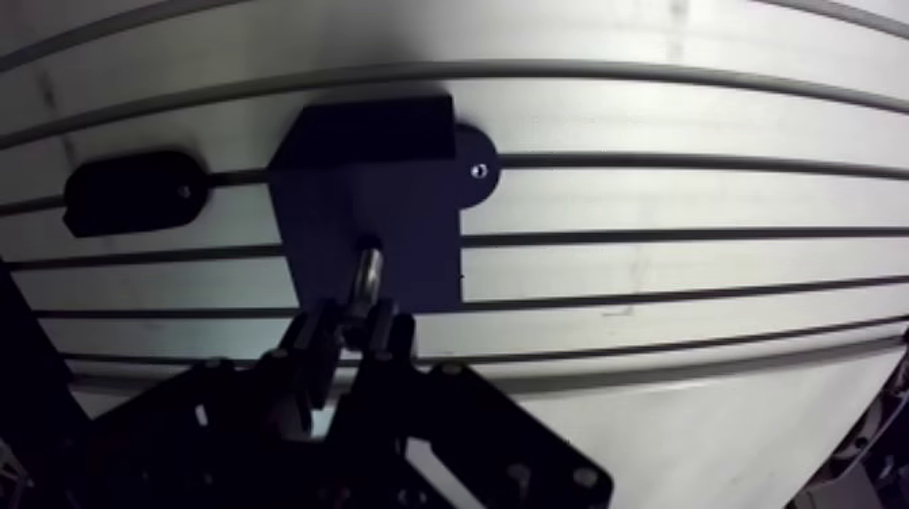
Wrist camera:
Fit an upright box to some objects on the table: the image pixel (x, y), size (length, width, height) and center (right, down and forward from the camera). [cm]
1. black plastic part: [162, 188], [10.4, 4.1, 1.9], [-18.7, -3.7, 25.7] cm

